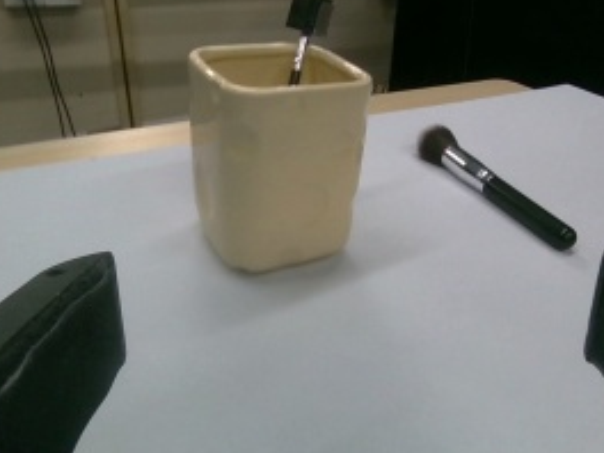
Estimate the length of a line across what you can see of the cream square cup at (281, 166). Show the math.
Physical span ~ 12.9 cm
Opposite edges: (278, 45), (285, 265)
Span in the image = sqrt((285 - 278)**2 + (265 - 45)**2) = 220 px
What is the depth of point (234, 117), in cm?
22.7
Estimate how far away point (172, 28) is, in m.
1.436
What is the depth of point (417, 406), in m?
0.219
